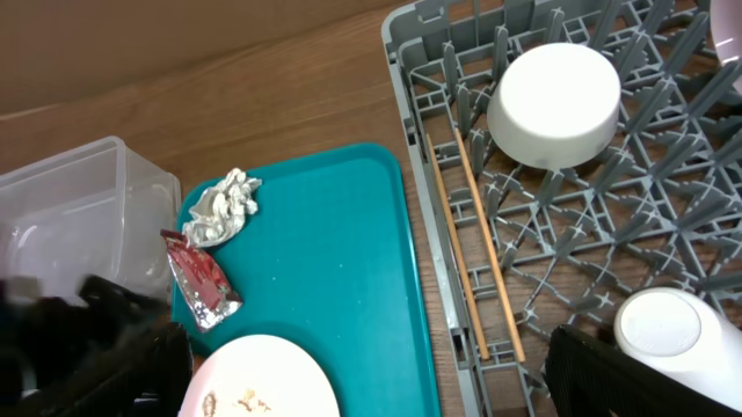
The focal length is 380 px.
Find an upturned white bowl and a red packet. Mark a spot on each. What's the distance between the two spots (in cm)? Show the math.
Upturned white bowl: at (554, 103), depth ≈ 32.6 cm
Red packet: at (199, 284), depth ≈ 43.7 cm
Gap across the image ≈ 40.1 cm
Depth gap = 43.7 - 32.6 = 11.1 cm
Straight-line distance = √(gap across the image² + depth gap²) = √(40.1² + 11.1²) = 41.6 cm
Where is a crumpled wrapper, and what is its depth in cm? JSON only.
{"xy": [223, 207], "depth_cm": 46.2}
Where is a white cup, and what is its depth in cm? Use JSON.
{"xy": [671, 330], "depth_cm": 23.4}
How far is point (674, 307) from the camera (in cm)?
24.1
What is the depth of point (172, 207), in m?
0.519
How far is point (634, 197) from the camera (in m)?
0.349
